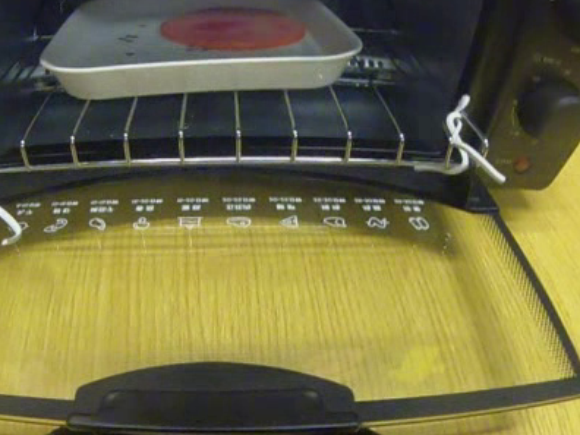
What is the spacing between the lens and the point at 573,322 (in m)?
0.20

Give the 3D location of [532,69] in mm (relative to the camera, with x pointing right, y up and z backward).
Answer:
(114, 81, -187)

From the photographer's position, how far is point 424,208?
24.8 cm

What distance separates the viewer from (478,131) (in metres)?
0.22

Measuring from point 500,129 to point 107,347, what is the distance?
21.2cm

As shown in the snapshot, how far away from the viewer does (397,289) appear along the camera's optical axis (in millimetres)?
204

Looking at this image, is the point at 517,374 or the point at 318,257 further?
the point at 318,257

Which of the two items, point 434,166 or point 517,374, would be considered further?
point 434,166

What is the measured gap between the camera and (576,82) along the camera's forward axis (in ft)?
0.62

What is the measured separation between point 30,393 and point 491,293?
205 millimetres

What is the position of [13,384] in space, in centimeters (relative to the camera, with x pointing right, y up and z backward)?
(-10.4, -7.1, -14.6)

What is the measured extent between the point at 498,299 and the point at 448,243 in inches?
1.65

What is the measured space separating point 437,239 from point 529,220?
74 mm

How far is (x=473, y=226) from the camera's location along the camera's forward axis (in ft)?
0.80

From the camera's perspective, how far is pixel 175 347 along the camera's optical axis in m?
0.17

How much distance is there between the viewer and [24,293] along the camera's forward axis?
7.09 inches

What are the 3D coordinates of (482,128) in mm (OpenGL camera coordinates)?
(96, 53, -217)

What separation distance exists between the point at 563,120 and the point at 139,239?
0.22 m

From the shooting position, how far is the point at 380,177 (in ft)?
0.73

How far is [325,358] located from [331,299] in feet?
0.10
